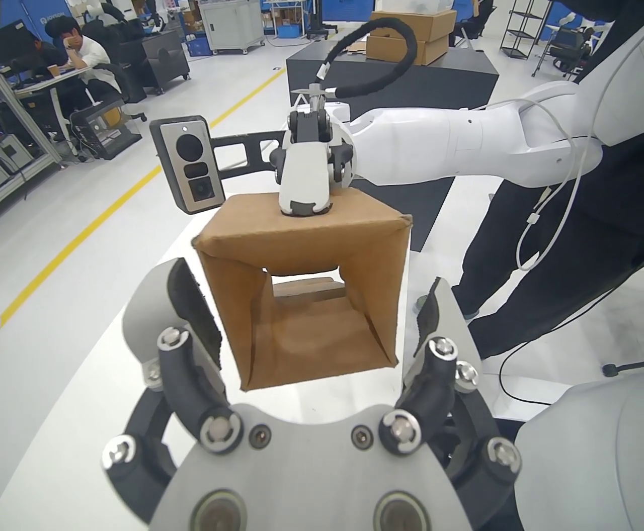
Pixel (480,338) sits 0.9 m from the camera.
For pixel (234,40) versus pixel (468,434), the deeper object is pixel (234,40).
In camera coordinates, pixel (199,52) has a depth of 4.4 m.
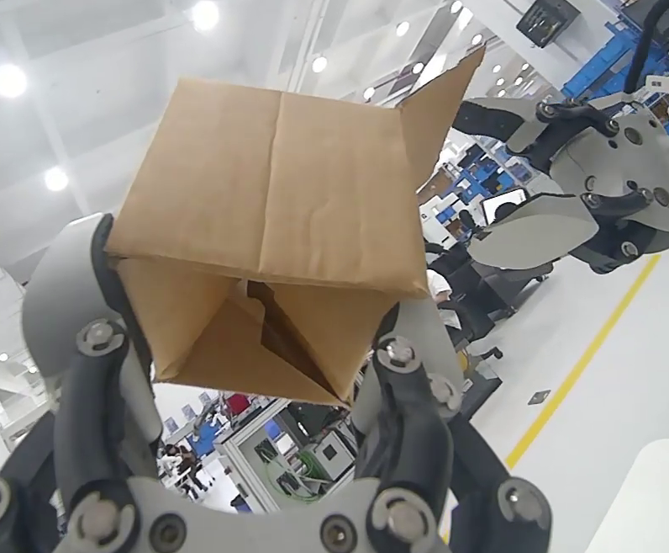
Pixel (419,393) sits 0.1 m from the camera.
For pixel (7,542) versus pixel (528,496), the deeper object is pixel (528,496).
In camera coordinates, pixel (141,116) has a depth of 4.1 m.
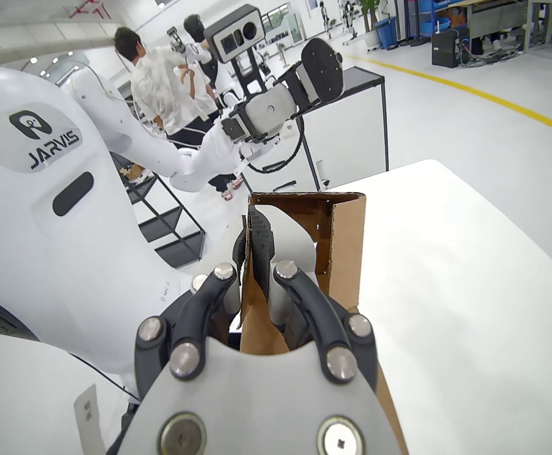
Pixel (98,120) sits 0.4 m from the camera.
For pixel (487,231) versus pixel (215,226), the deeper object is pixel (215,226).
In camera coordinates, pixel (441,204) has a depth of 0.6 m.
